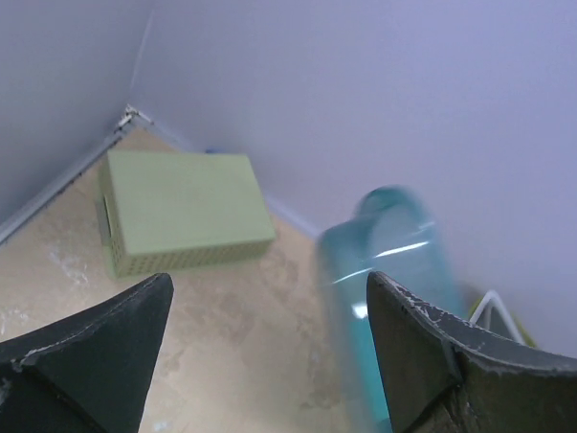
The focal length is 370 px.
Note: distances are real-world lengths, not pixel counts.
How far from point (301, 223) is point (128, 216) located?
1.312 feet

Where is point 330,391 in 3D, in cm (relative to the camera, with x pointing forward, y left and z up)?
(68.2, -7.8, -32.2)

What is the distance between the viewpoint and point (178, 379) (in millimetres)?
564

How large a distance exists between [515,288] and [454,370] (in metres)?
0.890

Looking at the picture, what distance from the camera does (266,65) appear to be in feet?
2.100

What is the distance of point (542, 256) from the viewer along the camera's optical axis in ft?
2.424

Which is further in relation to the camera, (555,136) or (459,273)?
(459,273)

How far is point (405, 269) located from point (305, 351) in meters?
0.453

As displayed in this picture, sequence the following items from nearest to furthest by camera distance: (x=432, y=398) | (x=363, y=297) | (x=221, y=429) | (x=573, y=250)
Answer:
1. (x=432, y=398)
2. (x=363, y=297)
3. (x=221, y=429)
4. (x=573, y=250)

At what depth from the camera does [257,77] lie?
2.161ft

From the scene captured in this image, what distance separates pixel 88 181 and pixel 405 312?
26.55 inches

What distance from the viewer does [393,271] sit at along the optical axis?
0.300 meters

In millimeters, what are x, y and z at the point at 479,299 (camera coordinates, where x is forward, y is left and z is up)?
(864, -448, -194)

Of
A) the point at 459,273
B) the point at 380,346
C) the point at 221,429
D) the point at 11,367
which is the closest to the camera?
the point at 11,367

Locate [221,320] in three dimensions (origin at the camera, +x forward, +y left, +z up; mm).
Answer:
(646, 116, -180)

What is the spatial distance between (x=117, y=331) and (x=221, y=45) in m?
0.634

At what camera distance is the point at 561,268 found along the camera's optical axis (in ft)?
2.443

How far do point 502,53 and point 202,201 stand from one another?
51.5 centimetres

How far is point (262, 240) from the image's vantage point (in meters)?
0.684

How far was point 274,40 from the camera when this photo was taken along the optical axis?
60.7cm

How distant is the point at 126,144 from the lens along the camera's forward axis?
731mm

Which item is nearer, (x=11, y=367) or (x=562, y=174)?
(x=11, y=367)

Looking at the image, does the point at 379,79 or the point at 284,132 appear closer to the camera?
the point at 379,79
